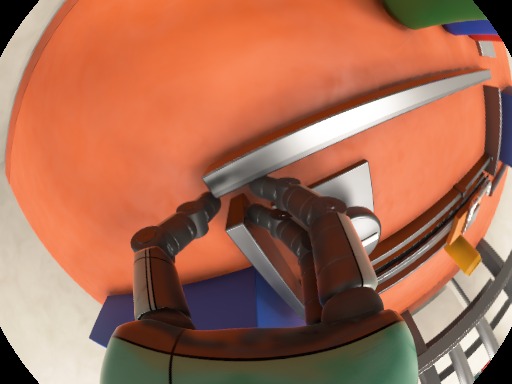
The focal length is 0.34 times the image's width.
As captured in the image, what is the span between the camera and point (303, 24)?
8.8 cm

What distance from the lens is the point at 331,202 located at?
0.255 ft

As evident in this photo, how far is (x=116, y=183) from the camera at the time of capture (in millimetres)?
140

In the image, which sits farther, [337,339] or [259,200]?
[259,200]

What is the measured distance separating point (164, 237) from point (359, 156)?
0.164m

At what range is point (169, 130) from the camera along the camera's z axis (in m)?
0.123

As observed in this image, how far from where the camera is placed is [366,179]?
14.1cm

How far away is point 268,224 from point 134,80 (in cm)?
16.0

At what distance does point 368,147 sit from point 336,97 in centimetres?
5.6

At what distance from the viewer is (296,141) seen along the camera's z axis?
105 mm

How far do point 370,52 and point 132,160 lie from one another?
0.237 meters

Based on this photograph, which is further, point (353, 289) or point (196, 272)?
point (196, 272)

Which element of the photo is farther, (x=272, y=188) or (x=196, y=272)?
(x=196, y=272)

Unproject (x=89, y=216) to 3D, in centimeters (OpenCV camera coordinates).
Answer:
(-22.4, 3.3, 15.7)

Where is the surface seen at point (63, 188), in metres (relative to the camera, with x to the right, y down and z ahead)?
(-0.270, -0.005, 0.136)

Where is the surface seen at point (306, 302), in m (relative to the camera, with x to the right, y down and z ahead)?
(0.022, 0.047, 0.062)

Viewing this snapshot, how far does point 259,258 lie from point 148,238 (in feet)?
0.269

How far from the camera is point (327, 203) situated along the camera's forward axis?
0.254ft

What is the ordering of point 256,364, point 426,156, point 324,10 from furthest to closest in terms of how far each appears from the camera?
point 426,156 → point 324,10 → point 256,364

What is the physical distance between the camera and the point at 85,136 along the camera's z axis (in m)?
0.113

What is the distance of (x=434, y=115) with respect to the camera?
0.378ft

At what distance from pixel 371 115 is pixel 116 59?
0.216 m

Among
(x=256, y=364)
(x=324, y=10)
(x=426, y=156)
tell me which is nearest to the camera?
(x=256, y=364)
